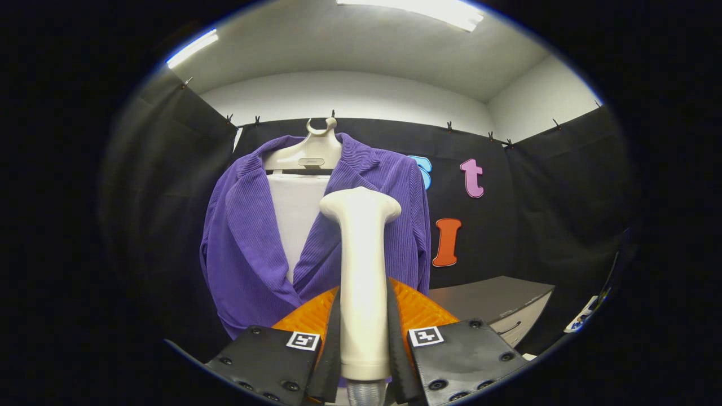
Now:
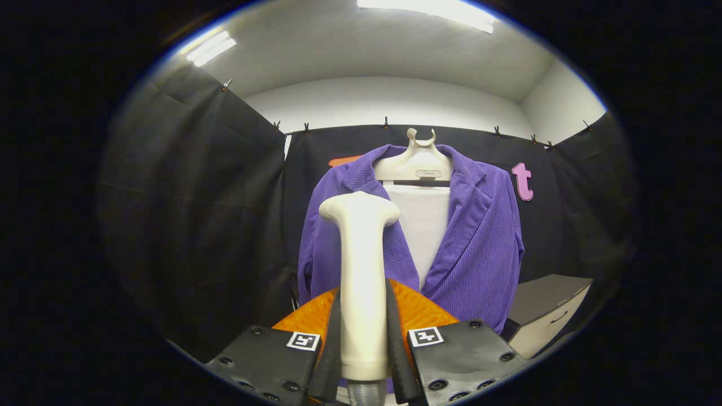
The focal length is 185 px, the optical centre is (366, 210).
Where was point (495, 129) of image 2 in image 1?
[448, 125]
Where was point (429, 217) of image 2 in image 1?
[306, 205]
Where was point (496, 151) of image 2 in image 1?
[445, 146]
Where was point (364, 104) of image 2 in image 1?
[319, 97]
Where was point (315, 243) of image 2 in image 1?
[211, 227]
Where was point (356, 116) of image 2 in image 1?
[308, 109]
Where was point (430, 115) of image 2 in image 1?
[383, 109]
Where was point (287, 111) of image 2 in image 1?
[242, 104]
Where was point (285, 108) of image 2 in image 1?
[240, 102]
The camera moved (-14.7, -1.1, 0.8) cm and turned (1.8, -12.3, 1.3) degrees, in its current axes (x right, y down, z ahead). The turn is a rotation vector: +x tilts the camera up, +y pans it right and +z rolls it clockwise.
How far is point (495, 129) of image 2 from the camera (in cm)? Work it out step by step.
In image 1: (448, 125)
Lens distortion: too large to triangulate
Depth ≈ 100.4 cm
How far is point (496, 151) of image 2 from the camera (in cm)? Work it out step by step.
In image 1: (445, 146)
Lens distortion: too large to triangulate
Depth ≈ 95.9 cm
